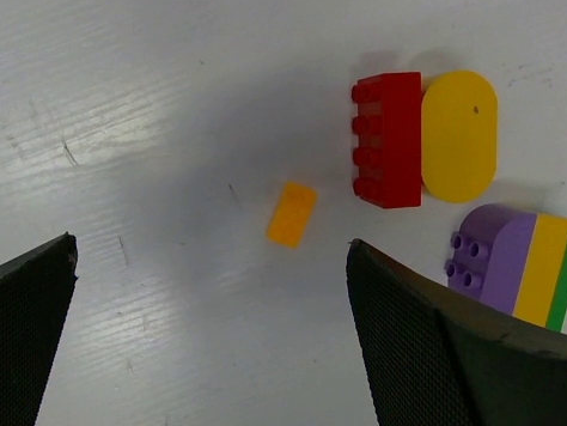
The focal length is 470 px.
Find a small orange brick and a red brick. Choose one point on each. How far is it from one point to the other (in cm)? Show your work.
Small orange brick: at (291, 213), depth ≈ 24.4 cm
Red brick: at (388, 139), depth ≈ 21.9 cm
Difference across the image ≈ 5.6 cm
Depth difference = 24.4 − 21.9 = 2.5 cm
Total distance = √(difference across the image² + depth difference²) = √(5.6² + 2.5²) = 6.1 cm
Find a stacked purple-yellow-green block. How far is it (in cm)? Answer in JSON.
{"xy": [517, 265], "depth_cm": 23.3}
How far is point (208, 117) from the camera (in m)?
0.241
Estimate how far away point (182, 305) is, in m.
0.253
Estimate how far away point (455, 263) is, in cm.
25.5
